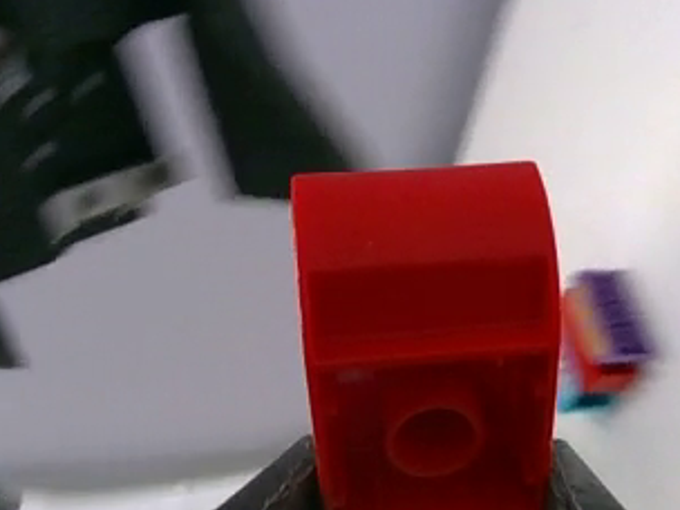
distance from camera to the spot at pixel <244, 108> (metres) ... 0.239
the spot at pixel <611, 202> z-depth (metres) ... 0.536
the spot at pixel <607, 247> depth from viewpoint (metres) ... 0.537
